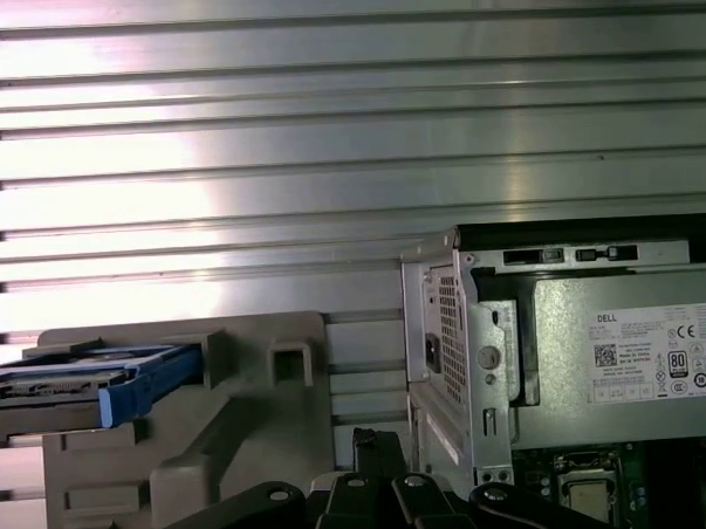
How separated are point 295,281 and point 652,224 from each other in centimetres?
24.0

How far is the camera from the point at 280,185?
0.37 metres

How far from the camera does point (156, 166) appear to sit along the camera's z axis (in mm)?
362

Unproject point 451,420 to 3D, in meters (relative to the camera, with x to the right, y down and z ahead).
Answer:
(0.055, 0.087, 0.258)

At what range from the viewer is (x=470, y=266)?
200 mm

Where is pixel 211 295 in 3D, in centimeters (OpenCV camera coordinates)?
(-11.0, 2.4, 36.0)

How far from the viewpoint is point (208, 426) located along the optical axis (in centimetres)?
28.0

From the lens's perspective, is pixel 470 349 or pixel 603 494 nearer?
pixel 470 349

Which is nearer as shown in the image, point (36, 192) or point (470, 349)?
point (470, 349)

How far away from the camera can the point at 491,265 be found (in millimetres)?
200

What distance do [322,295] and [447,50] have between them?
0.730ft

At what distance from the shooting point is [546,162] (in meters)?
0.38

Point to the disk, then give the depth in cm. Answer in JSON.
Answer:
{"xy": [56, 384], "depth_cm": 20.6}

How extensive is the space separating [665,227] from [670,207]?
0.711 feet

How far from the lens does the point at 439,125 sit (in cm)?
37.3

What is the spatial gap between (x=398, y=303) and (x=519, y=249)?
0.17 metres

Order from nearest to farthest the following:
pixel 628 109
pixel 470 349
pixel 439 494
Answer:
pixel 439 494 → pixel 470 349 → pixel 628 109

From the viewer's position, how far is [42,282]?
1.168 ft
